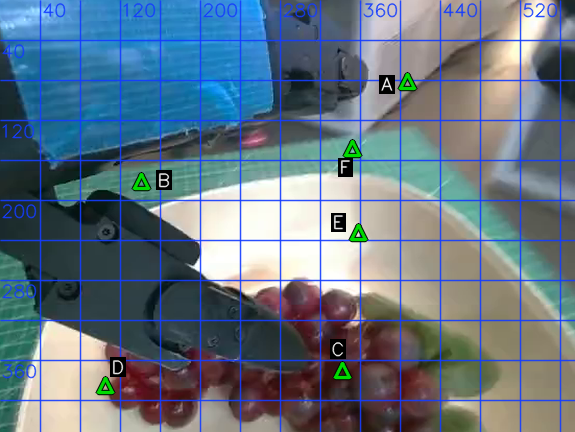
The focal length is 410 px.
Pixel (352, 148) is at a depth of 42.2 cm.
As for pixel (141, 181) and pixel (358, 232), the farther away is pixel (141, 181).
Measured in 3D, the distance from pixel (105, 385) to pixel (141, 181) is 23.7 cm.
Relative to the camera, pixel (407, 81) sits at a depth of 167.9 cm.
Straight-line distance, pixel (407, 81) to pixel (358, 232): 156.2 cm.
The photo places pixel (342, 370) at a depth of 18.6 cm.
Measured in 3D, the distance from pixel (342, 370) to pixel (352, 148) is 27.7 cm.
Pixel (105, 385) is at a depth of 19.5 cm.
